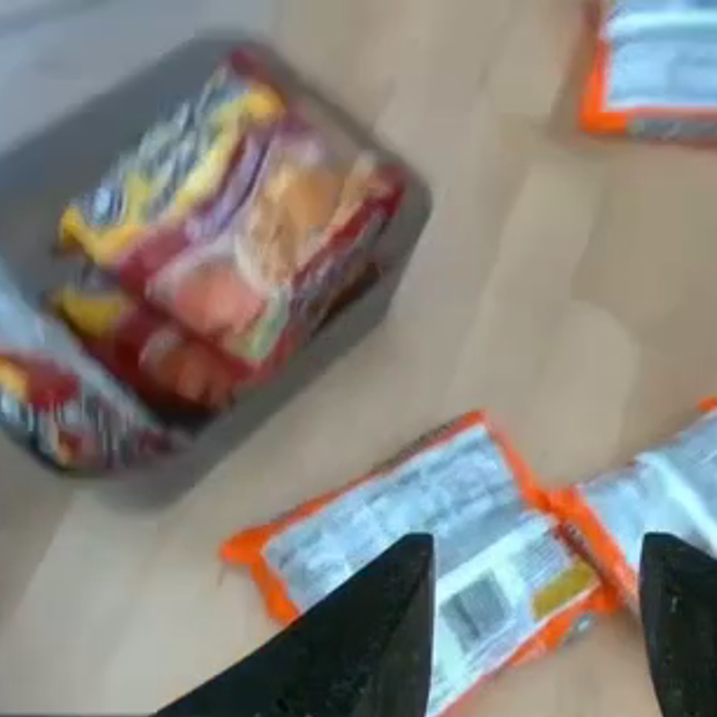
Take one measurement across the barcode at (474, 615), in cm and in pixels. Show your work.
Actual size ≈ 2.7 cm
Edge pixels: (452, 629), (505, 598)
Apparent size = sqrt((505 - 452)^2 + (629 - 598)^2) = 61 px
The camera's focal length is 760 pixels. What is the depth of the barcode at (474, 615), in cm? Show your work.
Distance from the camera = focal length * actual size / apparent size = 760 * 2.7 / 61 = 33.6 cm
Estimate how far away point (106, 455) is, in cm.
27.0
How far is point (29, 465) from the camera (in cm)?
34.3
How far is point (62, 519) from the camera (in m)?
0.338
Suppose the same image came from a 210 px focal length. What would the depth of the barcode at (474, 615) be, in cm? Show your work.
Distance from the camera = focal length * actual size / apparent size = 210 * 2.7 / 61 = 9.3 cm
